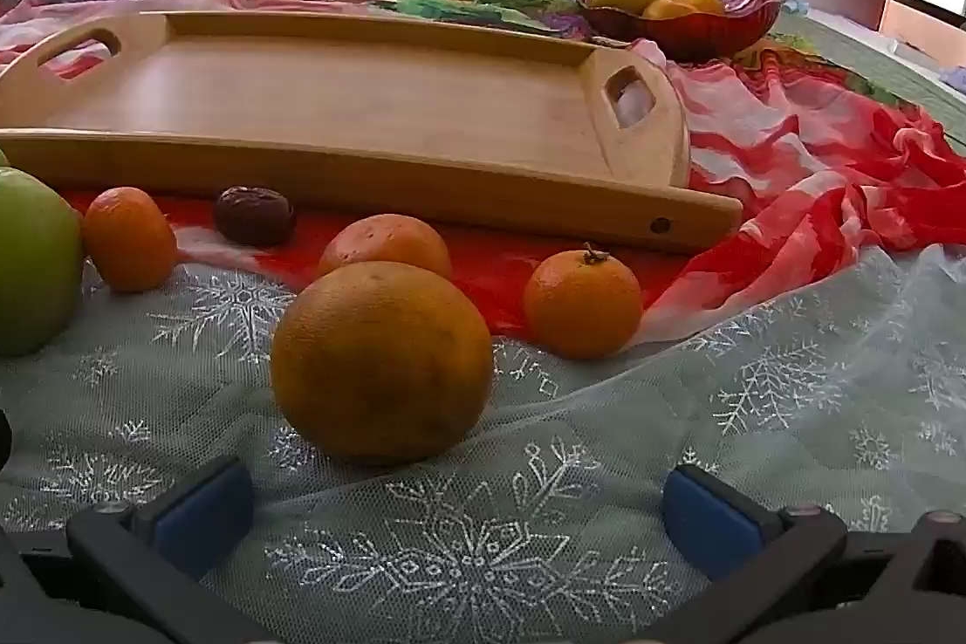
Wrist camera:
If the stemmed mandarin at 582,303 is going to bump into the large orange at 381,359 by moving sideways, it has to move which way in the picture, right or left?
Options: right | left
left
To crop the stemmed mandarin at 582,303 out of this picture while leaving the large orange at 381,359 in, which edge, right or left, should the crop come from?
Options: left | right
right
